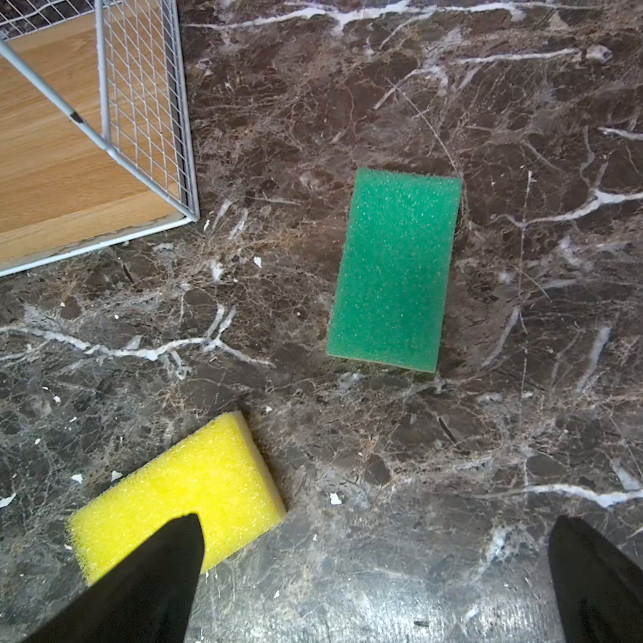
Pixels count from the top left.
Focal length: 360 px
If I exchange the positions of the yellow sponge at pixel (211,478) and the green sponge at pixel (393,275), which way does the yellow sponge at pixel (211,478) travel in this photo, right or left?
right
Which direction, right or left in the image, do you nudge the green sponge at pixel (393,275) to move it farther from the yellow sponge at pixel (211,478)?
right
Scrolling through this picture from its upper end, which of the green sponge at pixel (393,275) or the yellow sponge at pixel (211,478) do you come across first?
the green sponge
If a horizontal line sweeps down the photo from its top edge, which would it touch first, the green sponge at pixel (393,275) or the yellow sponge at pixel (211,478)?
the green sponge
